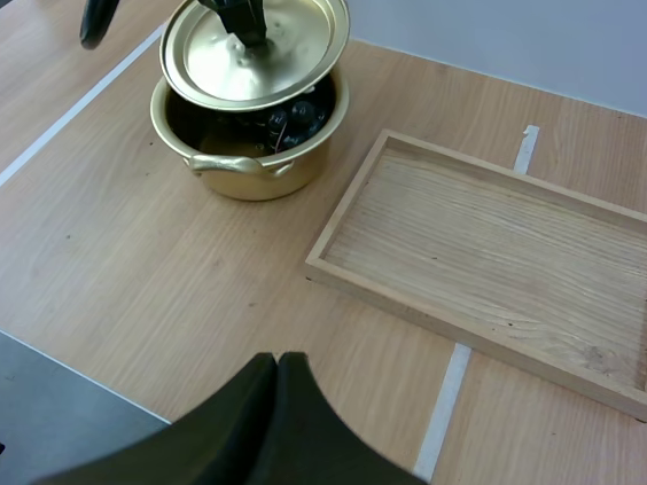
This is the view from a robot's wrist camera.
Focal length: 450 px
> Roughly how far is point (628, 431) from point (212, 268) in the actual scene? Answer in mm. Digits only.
324
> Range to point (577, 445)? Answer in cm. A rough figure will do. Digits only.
29
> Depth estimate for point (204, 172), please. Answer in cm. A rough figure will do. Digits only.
37
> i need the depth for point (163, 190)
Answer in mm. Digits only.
417
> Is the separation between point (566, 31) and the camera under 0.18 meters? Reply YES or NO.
NO
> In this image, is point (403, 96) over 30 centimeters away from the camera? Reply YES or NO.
YES
